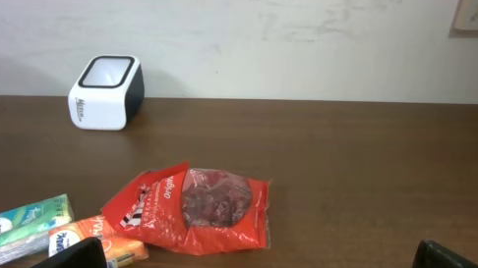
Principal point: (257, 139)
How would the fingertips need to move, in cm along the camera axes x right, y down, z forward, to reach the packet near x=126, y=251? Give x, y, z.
(-11.5, 6.4, 18.4)
